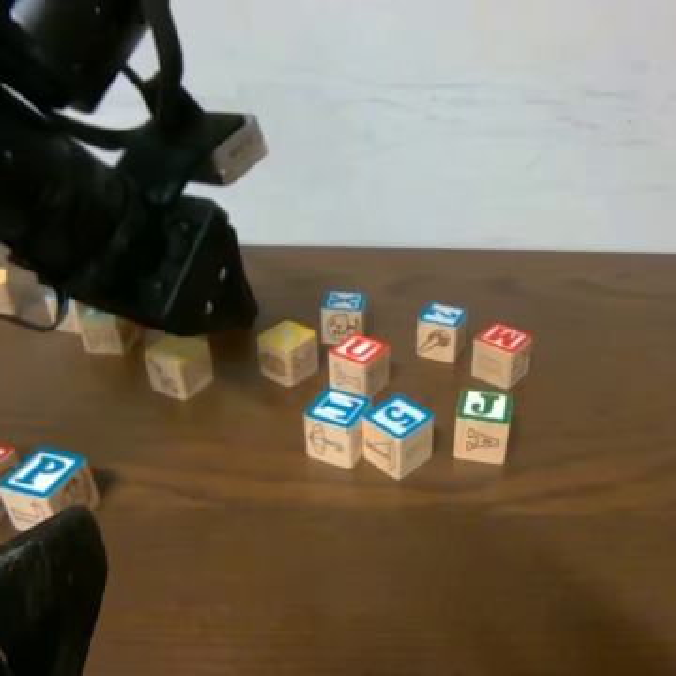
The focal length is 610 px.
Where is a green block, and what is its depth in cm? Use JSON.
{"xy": [483, 404], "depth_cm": 35.4}
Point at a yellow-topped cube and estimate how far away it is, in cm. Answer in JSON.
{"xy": [290, 338], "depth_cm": 41.1}
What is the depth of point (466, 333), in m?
0.48
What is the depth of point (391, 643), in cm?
26.0
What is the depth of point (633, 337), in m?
0.48
